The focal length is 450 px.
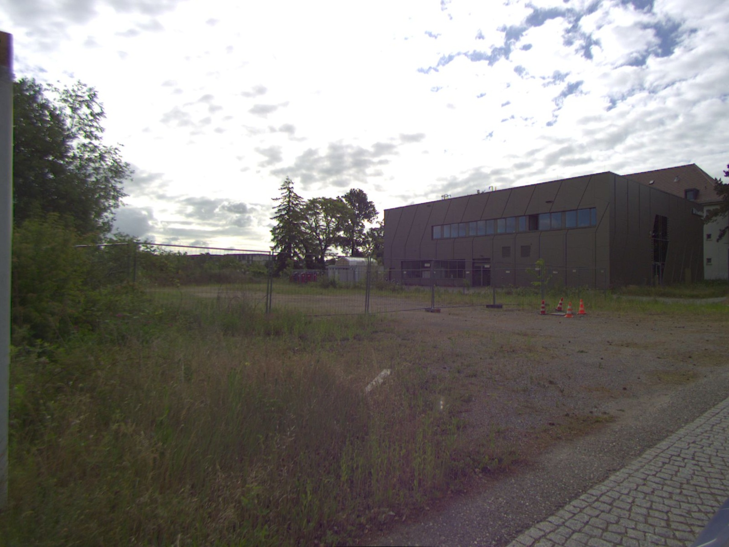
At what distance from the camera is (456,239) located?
51031 millimetres

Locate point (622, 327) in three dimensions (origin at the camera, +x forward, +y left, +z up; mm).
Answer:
(12345, -7224, -1448)

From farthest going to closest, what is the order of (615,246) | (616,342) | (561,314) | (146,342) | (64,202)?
1. (615,246)
2. (561,314)
3. (64,202)
4. (616,342)
5. (146,342)

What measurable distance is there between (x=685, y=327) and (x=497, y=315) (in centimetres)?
544

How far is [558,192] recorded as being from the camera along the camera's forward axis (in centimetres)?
4192

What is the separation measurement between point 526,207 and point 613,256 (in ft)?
31.1

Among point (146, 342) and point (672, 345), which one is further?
point (672, 345)

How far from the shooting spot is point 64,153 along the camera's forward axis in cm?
1313

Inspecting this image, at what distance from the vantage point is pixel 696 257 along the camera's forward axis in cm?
5158

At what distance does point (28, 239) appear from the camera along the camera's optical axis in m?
7.59

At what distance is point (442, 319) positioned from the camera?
46.9 ft

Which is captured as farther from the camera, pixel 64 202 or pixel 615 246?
pixel 615 246

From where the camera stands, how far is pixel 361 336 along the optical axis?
1039cm

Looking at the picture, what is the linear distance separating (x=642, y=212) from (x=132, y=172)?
43566 millimetres

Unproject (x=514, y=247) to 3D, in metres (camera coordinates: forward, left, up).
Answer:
(45.05, -15.18, 2.49)

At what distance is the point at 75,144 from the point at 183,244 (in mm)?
4236

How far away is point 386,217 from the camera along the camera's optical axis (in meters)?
60.7

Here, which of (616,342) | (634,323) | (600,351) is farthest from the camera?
(634,323)

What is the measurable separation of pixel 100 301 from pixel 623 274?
4108 cm

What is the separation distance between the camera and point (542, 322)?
13802 millimetres

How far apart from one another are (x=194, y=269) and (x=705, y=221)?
75384 mm

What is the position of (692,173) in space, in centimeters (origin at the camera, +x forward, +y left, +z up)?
(7007, -5262, 1533)

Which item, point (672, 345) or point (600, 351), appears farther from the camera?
point (672, 345)
